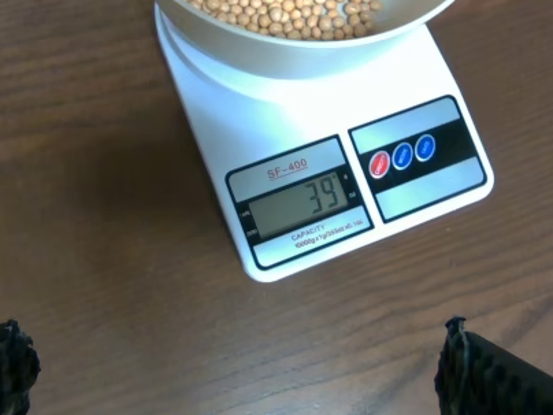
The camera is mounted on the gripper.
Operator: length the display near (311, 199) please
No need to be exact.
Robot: 5 cm
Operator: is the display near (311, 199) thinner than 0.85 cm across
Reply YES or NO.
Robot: NO
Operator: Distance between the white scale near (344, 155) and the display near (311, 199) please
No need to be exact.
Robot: 3 cm
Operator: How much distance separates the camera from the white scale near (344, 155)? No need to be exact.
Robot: 24 cm
